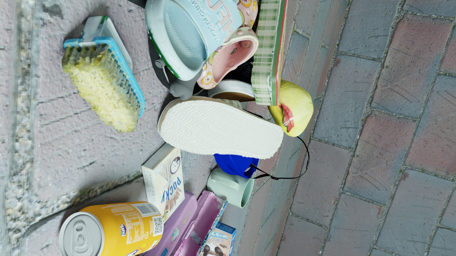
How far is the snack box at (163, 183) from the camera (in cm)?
61.1
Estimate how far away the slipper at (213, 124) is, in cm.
61.8
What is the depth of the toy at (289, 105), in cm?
74.2
